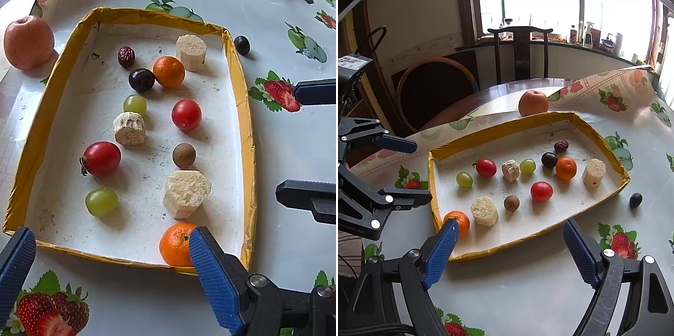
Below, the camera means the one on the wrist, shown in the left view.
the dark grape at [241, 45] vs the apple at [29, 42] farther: The dark grape
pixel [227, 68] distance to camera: 30.3 cm
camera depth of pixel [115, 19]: 28.4 cm
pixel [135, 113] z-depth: 22.3 cm
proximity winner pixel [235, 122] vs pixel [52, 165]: Pixel [52, 165]
